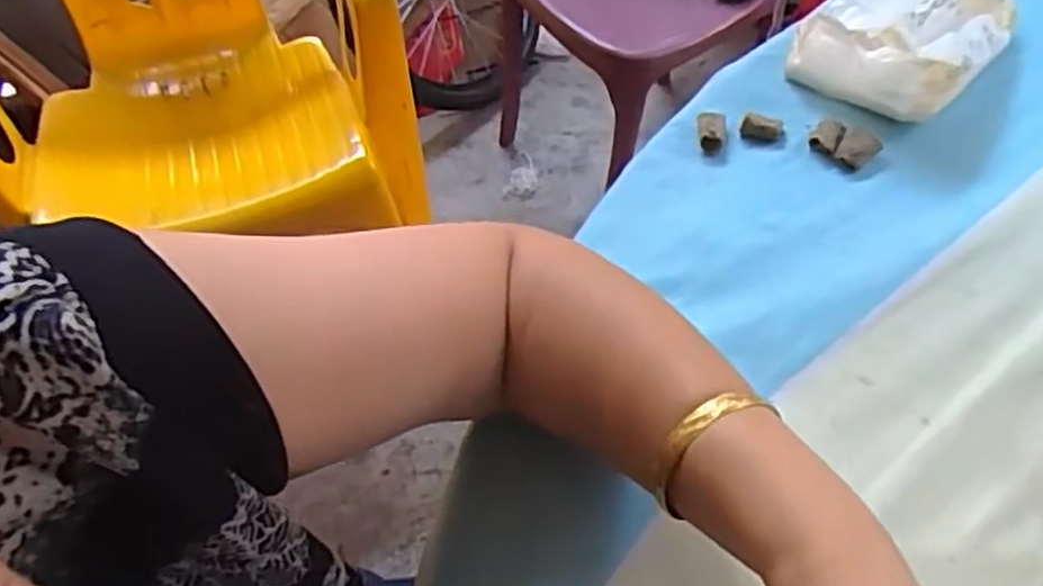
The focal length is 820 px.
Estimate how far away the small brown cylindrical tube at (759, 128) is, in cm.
49.4
